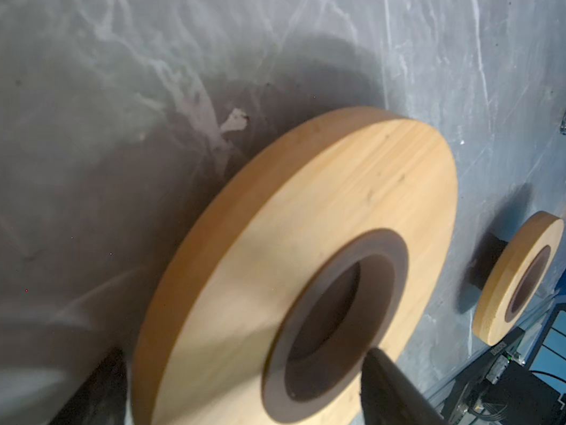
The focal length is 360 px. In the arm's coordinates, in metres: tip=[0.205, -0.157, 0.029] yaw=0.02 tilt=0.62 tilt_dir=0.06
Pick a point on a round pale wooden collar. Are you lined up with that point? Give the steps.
Round pale wooden collar: pixel (514, 279)
Where the gripper would land if lowered vertically: (243, 372)
Gap right in the image ≈ 0.209 m
Gap up in the image ≈ -0.077 m (measured in the arm's xy plane; from this camera angle, the point appears above the landing spot)
Image right, in the arm's axes = (cos(yaw), sin(yaw)) = (cos(0.02), sin(0.02)) = (1.000, 0.020)
Image up, in the arm's axes = (-sin(yaw), cos(yaw)) = (-0.020, 1.000)
Move = gap right * image right + gap up * image up = 0.209 * (1.000, 0.020) + (-0.077) * (-0.020, 1.000) = (0.211, -0.073) m
Goal = tip + move = (0.205, -0.157) + (0.211, -0.073) = (0.416, -0.230) m
Length of the move = sqrt(0.211^2 + (-0.073)^2) = 0.223 m
Lined up (within 0.02 m)? 0.223 >= 0.02, so no
